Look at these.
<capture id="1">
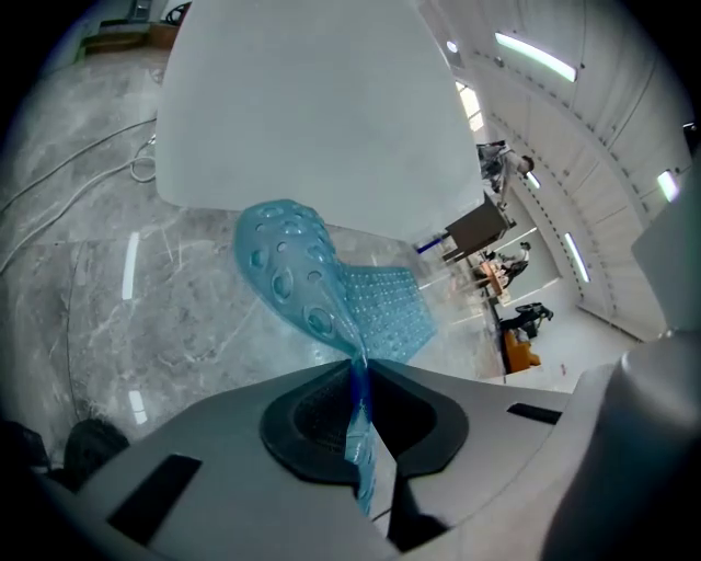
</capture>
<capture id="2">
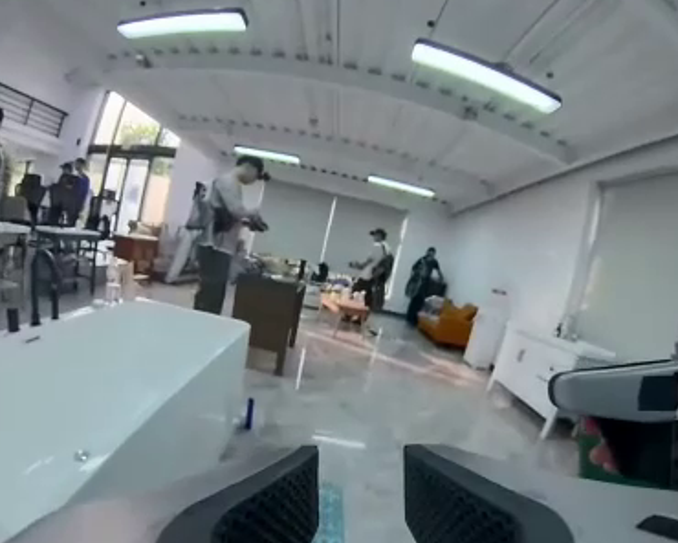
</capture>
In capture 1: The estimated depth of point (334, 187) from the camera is 43.2cm.
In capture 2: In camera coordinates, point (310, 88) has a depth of 306.6cm.
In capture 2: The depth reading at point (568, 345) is 178.9cm.
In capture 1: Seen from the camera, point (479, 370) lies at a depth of 116.9cm.
